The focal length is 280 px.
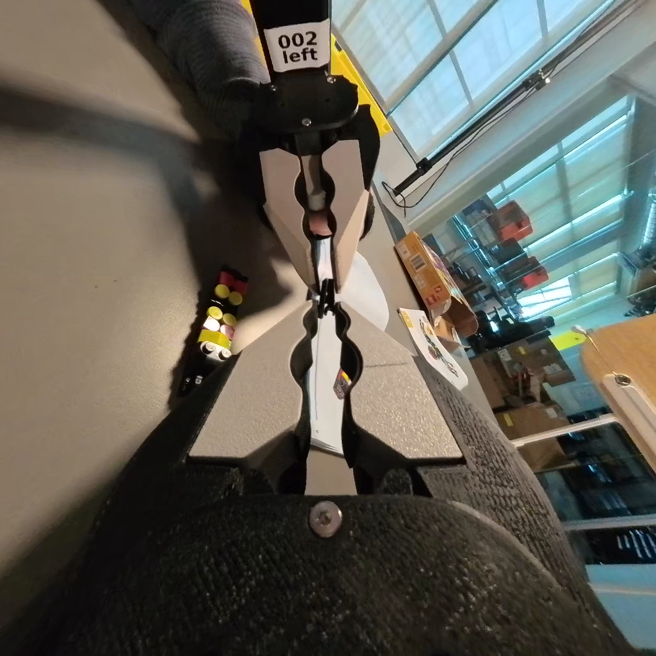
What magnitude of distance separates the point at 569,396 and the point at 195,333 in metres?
6.298

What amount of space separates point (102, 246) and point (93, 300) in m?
0.030

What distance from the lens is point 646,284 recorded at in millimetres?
4563

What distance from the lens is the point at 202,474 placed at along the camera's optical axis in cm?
6.1

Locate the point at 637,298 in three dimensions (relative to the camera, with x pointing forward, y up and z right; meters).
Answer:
(4.663, 0.506, 5.247)

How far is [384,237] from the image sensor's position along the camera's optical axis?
520mm

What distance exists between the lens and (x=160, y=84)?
0.222 metres

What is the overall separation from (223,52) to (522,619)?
0.352 metres

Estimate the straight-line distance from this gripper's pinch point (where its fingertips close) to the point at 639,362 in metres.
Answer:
0.381

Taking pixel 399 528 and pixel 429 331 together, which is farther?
pixel 429 331

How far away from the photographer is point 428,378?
8.6 centimetres

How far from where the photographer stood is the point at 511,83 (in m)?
2.708

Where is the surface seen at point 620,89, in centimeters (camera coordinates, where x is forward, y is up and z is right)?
(249.8, 216.3, 265.9)

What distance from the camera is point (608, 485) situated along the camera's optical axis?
475.7 cm

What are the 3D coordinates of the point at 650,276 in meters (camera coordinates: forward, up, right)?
(4.464, 0.834, 5.234)

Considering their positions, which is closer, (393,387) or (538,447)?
(393,387)

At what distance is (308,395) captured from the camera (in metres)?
0.173

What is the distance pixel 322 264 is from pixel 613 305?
6956 millimetres

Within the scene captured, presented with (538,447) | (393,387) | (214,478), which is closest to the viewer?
(214,478)

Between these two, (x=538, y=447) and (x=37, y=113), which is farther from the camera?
(x=538, y=447)

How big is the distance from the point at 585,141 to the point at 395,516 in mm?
5126

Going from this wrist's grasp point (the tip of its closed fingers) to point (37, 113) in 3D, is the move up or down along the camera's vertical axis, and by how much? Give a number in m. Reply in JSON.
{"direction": "up", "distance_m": 0.091}

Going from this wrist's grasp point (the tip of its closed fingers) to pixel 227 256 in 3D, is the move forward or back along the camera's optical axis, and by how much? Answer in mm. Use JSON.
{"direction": "forward", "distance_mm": 32}

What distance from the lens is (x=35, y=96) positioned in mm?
138

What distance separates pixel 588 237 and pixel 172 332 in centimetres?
682.6

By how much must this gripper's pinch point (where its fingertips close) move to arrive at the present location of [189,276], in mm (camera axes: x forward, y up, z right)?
(2, 15, -78)

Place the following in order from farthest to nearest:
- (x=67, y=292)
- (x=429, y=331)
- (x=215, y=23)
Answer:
(x=429, y=331)
(x=215, y=23)
(x=67, y=292)
